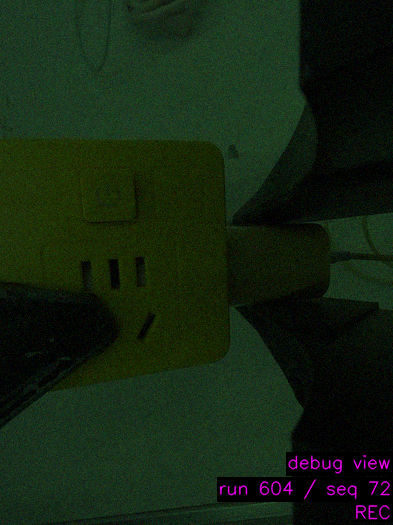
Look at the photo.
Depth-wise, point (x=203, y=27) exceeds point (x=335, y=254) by 199 millimeters.
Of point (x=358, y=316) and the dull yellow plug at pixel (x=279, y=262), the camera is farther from the dull yellow plug at pixel (x=279, y=262).
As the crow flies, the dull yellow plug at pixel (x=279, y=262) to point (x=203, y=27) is 329 millimeters.
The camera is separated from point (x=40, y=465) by 344 millimeters.
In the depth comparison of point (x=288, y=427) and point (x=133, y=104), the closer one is point (x=288, y=427).
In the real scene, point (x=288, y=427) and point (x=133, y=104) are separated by 354 millimeters, point to point.
